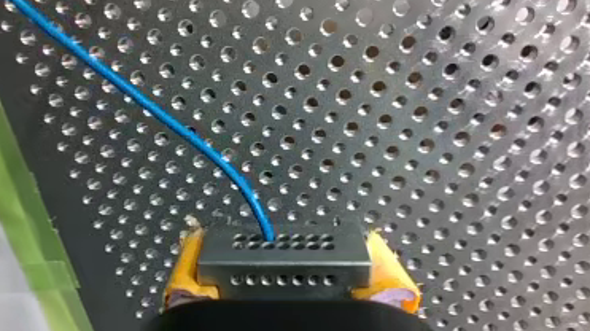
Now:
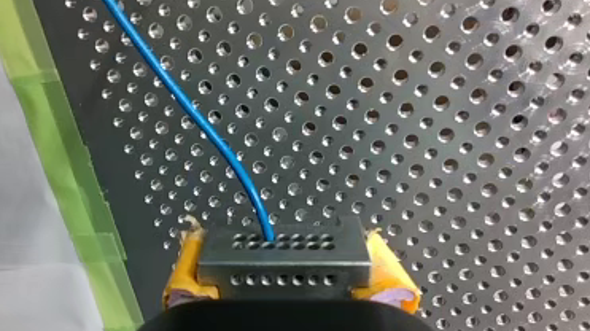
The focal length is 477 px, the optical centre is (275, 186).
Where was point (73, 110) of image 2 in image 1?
[16, 136]
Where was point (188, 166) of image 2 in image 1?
[138, 190]
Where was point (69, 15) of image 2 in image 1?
[5, 39]
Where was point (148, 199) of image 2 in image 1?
[98, 225]
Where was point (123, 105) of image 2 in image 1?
[67, 129]
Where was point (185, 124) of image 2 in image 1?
[132, 147]
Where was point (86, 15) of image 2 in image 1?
[24, 38]
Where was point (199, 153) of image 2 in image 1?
[148, 176]
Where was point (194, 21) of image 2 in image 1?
[137, 44]
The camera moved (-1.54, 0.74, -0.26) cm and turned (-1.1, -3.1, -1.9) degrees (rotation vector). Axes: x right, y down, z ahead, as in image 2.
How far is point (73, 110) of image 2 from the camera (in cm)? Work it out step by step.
Same point in image 1: (16, 136)
Lens distortion: small
With the camera's turn undone = (16, 136) rotated by (1.1, 3.1, 1.9) degrees = (50, 120)
Parallax in x = 50 - 73 = -23 px
Pixels from centre = 50 - 275 = -225 px
Depth = (focal length * move right - pixels from centre * move ahead) / parallax = (477 * (-1.54) - (-225) * (-0.26)) / (-23) = (-734.58 - 58.5) / (-23) = -793.08 / (-23) = 34.5 cm
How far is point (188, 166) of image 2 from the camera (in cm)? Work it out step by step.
Same point in image 1: (138, 190)
Lens distortion: small
With the camera's turn undone = (138, 190) rotated by (1.1, 3.1, 1.9) degrees = (166, 177)
Parallax in x = 166 - 188 = -22 px
Pixels from centre = 166 - 275 = -109 px
Depth = (focal length * move right - pixels from centre * move ahead) / parallax = (477 * (-1.54) - (-109) * (-0.26)) / (-22) = (-734.58 - 28.34) / (-22) = -762.92 / (-22) = 34.7 cm
